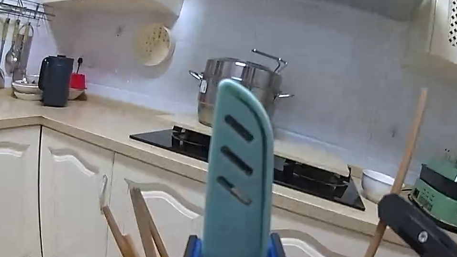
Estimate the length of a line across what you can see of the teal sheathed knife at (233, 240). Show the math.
Real size ≈ 2.5 cm
Endpoints: (201, 239), (268, 243)
Size in pixels = √((268 - 201)² + (243 - 239)²) = 67 px
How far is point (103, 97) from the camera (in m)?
1.535
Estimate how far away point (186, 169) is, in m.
0.814
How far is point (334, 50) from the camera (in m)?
1.154
